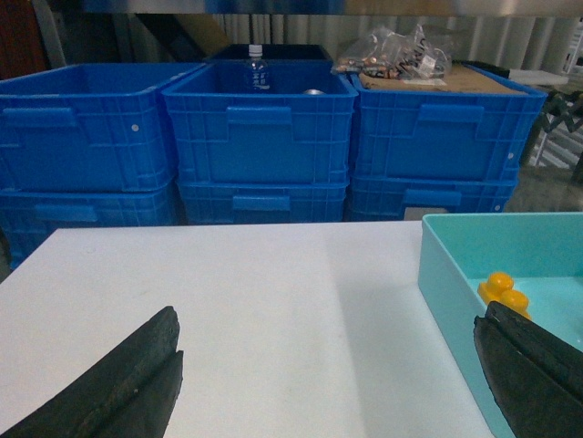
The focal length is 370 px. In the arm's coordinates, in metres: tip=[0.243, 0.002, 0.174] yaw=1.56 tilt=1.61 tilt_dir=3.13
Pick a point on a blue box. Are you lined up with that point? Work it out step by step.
Blue box: at (446, 275)
Where the gripper would land, going straight down: below the picture
Gap right in the picture ≈ 0.145 m
Gap up in the picture ≈ 0.240 m
Picture right, in the arm's axes = (cos(yaw), sin(yaw)) = (cos(1.56), sin(1.56)) = (0.011, 1.000)
Picture up, in the arm's axes = (-sin(yaw), cos(yaw)) = (-1.000, 0.011)
Move = gap right · picture right + gap up · picture up = 0.145 · (0.011, 1.000) + 0.240 · (-1.000, 0.011) = (-0.238, 0.148) m
Target = tip + move = (0.243, 0.002) + (-0.238, 0.148) = (0.005, 0.150) m
Length of the move = √((-0.238)² + 0.148²) = 0.280 m
Lined up (within 0.02 m)? 0.280 ≥ 0.02, so no
